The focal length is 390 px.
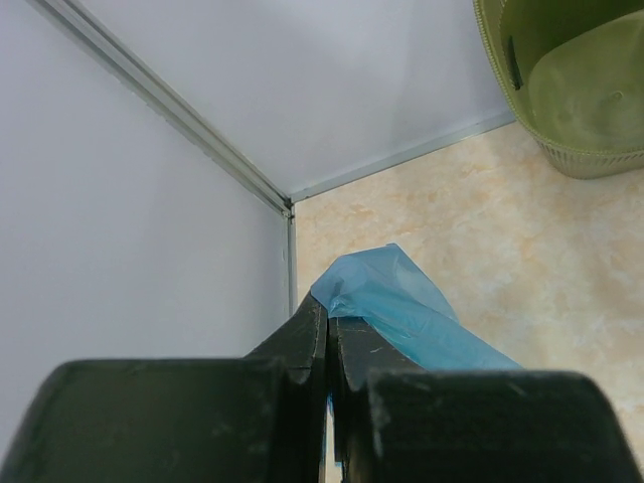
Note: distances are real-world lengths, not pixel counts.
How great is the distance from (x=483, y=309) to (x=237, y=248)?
39.5 cm

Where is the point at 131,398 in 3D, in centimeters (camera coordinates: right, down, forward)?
(-1.6, 1.3, 3.2)

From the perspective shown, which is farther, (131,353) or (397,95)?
(397,95)

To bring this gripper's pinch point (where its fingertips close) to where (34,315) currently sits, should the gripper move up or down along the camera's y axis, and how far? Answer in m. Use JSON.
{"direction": "down", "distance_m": 0.048}

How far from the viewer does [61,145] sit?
0.426 metres

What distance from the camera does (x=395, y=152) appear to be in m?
0.718

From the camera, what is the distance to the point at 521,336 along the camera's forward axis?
1.621 feet

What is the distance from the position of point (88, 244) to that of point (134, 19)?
0.294 meters

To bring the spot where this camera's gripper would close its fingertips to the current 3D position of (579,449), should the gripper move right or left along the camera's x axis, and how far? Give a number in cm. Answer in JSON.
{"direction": "right", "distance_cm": 1.8}

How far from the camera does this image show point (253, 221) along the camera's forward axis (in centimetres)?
73.0

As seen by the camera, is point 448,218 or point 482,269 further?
point 448,218

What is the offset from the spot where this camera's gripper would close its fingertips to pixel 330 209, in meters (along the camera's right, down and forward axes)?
(0.005, -0.079, 0.587)

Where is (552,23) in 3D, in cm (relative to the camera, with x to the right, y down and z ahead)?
(28.2, -27.2, 48.5)

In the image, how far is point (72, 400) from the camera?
0.106 ft

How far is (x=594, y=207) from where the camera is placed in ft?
1.699

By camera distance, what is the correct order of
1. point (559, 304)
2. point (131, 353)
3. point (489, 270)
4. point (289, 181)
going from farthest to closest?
point (289, 181), point (489, 270), point (559, 304), point (131, 353)

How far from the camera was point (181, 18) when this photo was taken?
498 millimetres

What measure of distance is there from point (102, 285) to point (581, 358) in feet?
1.805

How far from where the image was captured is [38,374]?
13.65 inches

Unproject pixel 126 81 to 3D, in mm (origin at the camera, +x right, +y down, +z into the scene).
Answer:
(-273, -219, 530)

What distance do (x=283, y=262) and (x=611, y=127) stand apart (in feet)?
1.840

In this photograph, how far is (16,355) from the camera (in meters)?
0.336

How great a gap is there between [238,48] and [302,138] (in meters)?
0.190

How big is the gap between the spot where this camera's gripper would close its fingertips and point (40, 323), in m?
0.344

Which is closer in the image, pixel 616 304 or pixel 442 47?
pixel 616 304

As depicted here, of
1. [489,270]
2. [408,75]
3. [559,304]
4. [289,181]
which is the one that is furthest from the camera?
[289,181]

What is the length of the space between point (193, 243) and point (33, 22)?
0.312 meters
